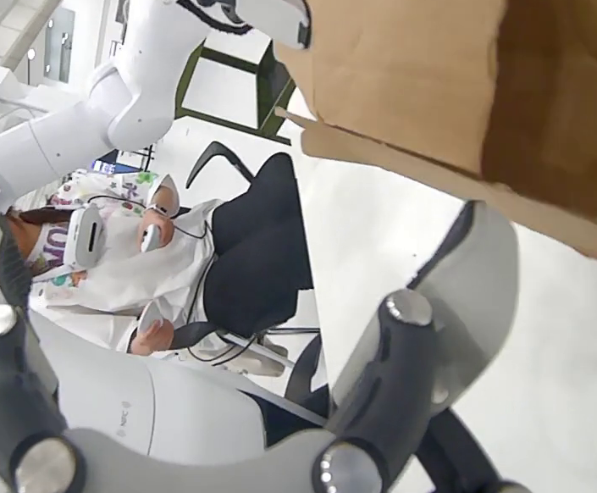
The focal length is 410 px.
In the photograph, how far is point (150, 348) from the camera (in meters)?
0.94

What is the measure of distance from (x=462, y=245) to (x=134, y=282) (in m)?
0.96

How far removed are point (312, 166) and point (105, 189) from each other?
0.68 meters

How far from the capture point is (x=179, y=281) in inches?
37.93

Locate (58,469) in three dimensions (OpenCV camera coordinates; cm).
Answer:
(-3.4, 3.2, 5.4)

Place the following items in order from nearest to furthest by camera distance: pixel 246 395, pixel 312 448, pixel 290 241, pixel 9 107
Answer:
pixel 312 448
pixel 246 395
pixel 290 241
pixel 9 107

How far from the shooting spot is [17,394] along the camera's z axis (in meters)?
0.07

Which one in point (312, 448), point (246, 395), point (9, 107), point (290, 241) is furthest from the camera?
point (9, 107)

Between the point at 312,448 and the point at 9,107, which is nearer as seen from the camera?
the point at 312,448

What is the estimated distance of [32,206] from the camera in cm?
91.9

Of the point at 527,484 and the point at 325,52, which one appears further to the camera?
the point at 527,484

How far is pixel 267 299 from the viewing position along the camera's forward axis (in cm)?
87.6

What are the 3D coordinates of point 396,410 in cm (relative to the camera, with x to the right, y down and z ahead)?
(1.5, 2.6, 7.3)

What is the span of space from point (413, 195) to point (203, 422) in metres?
0.38

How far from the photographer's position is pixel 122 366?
504mm

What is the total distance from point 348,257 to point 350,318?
6.8cm

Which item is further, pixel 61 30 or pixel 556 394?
pixel 61 30

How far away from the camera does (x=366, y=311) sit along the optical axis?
0.44 metres

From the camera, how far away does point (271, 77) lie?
48.03 inches

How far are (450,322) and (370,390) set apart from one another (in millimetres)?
21

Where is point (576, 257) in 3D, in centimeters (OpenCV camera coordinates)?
(16.2, 0.6, 26.6)

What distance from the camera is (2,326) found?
73 mm

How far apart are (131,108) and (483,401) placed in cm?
46.7
